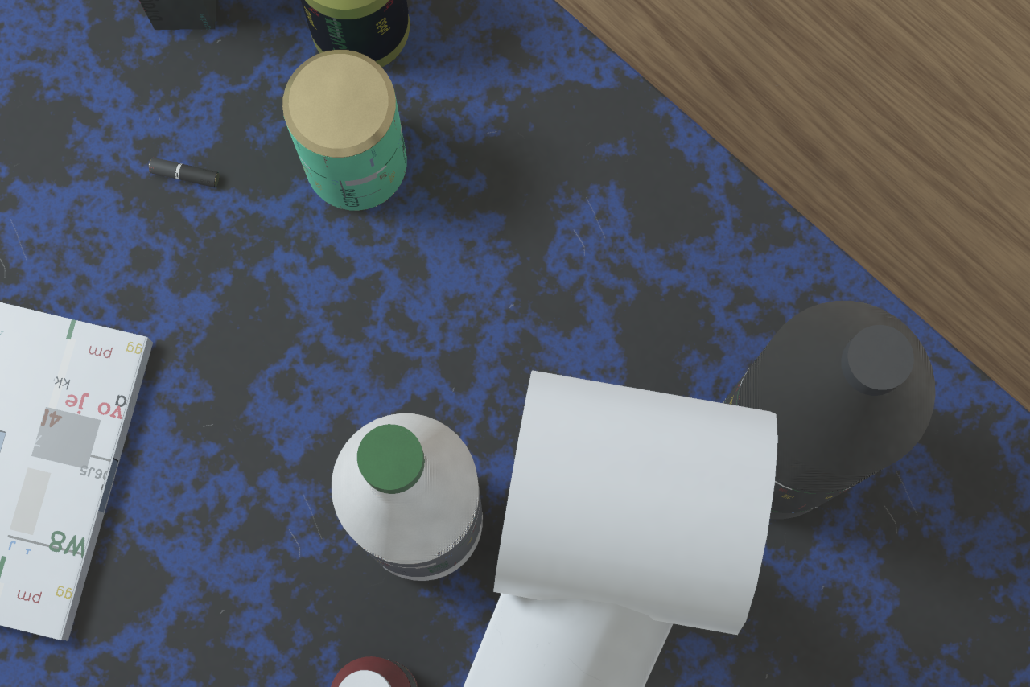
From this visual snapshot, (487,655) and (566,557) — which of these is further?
(487,655)

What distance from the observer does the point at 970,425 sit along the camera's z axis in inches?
42.73

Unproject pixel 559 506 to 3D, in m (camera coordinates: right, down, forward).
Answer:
(0.012, 0.043, 0.453)

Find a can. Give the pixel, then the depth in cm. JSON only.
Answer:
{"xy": [346, 129], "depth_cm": 99.4}

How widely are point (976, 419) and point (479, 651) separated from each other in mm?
654

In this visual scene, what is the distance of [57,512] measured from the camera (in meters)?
1.054

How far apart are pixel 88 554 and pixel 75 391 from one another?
0.333 ft

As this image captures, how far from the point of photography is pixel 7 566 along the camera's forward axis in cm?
104.7

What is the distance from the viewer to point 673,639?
3.472 ft

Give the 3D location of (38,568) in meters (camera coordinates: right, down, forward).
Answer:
(-0.291, 0.137, 1.047)

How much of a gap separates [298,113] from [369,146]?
0.045 metres

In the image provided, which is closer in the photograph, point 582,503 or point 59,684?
point 582,503

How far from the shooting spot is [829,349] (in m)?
0.811

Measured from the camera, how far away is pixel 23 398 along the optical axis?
106.8 centimetres

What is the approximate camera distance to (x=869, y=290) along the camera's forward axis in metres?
1.102

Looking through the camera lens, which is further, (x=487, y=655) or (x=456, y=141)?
(x=456, y=141)

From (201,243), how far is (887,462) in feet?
1.581

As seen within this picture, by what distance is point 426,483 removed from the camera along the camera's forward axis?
0.829 m

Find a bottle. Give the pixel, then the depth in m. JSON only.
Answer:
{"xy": [838, 400], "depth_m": 0.806}
